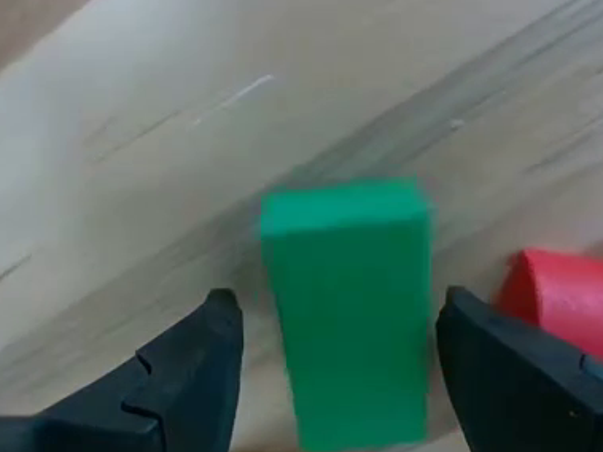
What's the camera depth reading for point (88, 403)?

Somewhere near 2.4 in.

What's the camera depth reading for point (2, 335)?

Somewhere near 4.5 in.

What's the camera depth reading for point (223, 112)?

Somewhere near 3.7 in.

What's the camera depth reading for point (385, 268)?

Somewhere near 3.6 in.

